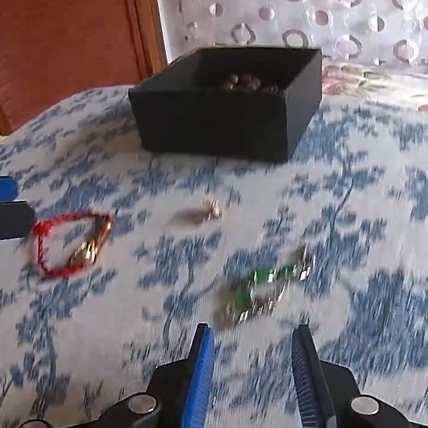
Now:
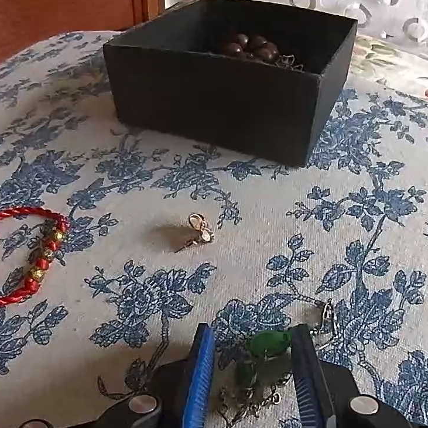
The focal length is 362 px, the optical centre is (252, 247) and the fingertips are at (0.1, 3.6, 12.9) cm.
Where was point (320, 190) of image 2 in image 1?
[301, 177]
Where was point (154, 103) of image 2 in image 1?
[170, 132]
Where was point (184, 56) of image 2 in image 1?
[190, 93]
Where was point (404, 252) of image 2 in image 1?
[367, 208]
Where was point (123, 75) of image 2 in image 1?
[144, 113]
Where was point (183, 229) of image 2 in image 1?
[200, 210]
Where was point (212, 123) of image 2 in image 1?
[213, 140]
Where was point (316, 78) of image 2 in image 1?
[282, 94]
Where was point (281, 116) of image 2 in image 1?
[260, 126]
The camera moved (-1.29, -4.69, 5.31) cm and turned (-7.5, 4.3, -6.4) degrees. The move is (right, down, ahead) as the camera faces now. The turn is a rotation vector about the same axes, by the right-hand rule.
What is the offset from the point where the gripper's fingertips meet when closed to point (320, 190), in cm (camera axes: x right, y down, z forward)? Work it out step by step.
Same point in image 1: (301, 177)
Lens distortion: small
With the camera's turn undone = (301, 177) rotated by (7.5, -4.3, 6.4) degrees = (285, 132)
Shift in y = 132 − 190 = -58 px
Pixels from centre = 132 − 247 = -115 px
Depth = (focal length × move down − pixels from centre × move ahead) ÷ shift = (362 × (-4.69) − (-115) × 5.31) ÷ (-58) = (-1697.78 − (-610.65)) ÷ (-58) = -1087.13 ÷ (-58) = 18.7 cm
Right of the camera = (x − centre x) × depth ÷ focal length = (320 − 252) × 18.7 ÷ 362 = 3.5 cm
Down from the camera = (y − centre y) × depth ÷ focal length = (190 − 247) × 18.7 ÷ 362 = -2.9 cm
Offset = (right, down, depth) − fingertips = (3.5, -2.9, 18.7) − (0.1, 3.6, 12.9) = (3.4, -6.5, 5.8) cm
Between the fingers? no
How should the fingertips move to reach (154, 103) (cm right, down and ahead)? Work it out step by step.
Same point in image 1: (170, 132)
Lens distortion: significant, but it mostly cancels in the depth
With the camera's turn undone = (170, 132) rotated by (7.5, -4.3, 6.4) degrees = (153, 64)
Shift in y = 64 − 103 = -39 px
Pixels from centre = 64 − 247 = -183 px
Depth = (focal length × move down − pixels from centre × move ahead) ÷ shift = (362 × (-4.69) − (-183) × 5.31) ÷ (-39) = (-1697.78 − (-971.73)) ÷ (-39) = -726.05 ÷ (-39) = 18.6 cm
Right of the camera ≈ -5.6 cm
Down from the camera ≈ -8.1 cm
Offset = (right, down, depth) − fingertips = (-5.6, -8.1, 18.6) − (0.1, 3.6, 12.9) = (-5.7, -11.7, 5.7) cm
Between the fingers? no
